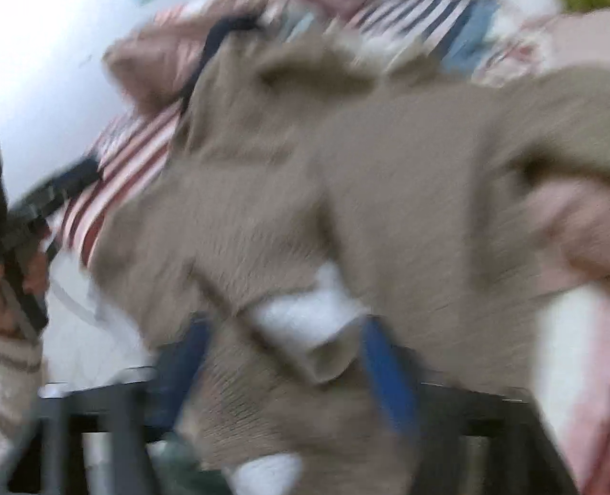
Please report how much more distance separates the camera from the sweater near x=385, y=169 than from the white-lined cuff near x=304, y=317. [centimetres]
6.7 cm.
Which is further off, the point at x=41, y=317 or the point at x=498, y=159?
The point at x=41, y=317.
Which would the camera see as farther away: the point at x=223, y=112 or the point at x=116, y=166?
The point at x=116, y=166.
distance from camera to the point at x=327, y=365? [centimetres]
16.8 cm.
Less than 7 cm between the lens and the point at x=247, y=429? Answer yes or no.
No.
